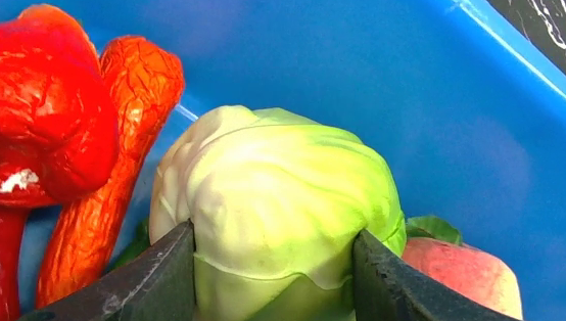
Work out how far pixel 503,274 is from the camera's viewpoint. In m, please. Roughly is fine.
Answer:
The depth is 0.20m.
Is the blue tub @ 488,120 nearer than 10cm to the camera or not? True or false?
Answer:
False.
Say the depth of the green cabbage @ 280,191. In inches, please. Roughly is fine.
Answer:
I'd estimate 5in.
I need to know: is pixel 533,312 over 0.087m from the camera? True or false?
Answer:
True.
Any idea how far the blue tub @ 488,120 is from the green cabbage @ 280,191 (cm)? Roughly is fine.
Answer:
10cm
